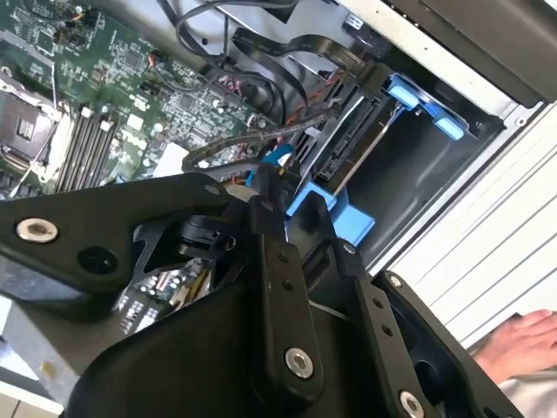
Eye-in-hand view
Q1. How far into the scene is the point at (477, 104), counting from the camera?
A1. Roughly 0.168 m.

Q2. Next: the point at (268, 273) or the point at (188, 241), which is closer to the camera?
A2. Looks like the point at (268, 273).

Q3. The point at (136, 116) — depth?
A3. The camera is 0.338 m from the point at (136, 116).

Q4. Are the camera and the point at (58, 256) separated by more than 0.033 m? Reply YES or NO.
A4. YES

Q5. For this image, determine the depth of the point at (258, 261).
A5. The camera is 0.091 m from the point at (258, 261).

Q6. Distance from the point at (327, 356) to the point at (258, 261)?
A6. I'd say 0.029 m.

